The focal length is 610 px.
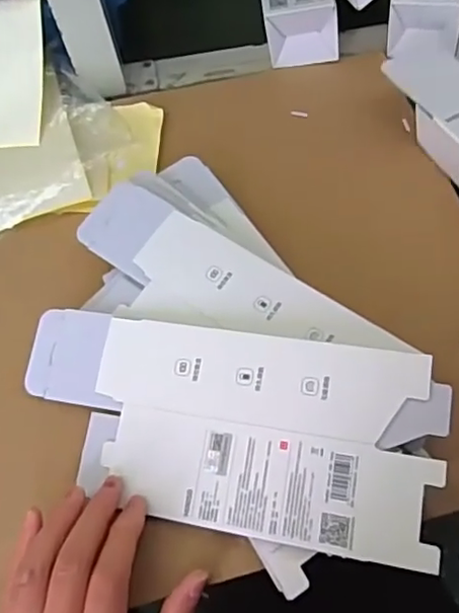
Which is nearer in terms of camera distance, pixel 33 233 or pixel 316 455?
pixel 316 455

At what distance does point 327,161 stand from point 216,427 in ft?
0.82

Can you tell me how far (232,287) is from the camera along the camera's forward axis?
0.43 m

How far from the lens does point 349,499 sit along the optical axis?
1.184 feet

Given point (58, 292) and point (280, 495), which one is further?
point (58, 292)

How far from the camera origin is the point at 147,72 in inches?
22.98

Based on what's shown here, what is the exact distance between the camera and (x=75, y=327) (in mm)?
434

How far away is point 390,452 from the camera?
14.18 inches

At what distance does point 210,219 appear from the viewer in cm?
46.0

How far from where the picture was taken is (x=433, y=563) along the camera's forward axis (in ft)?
1.11

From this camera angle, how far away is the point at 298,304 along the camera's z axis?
415mm

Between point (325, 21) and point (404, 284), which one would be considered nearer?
point (404, 284)

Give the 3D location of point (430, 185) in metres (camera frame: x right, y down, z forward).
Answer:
(0.160, -0.096, 0.469)

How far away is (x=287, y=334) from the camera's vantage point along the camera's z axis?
40.7 cm

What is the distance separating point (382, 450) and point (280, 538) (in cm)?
7.9

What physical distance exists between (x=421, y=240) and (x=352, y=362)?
13.2 cm

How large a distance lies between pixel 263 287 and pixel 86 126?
8.65 inches

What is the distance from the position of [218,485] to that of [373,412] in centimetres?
10.5

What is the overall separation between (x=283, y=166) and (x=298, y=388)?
213mm

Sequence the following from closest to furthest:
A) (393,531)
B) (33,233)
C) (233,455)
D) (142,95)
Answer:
(393,531), (233,455), (33,233), (142,95)

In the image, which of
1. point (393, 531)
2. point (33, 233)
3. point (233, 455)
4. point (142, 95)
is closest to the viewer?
point (393, 531)

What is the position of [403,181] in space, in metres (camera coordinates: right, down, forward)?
(0.141, -0.101, 0.475)

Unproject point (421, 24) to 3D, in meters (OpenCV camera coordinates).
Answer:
(0.180, -0.264, 0.538)
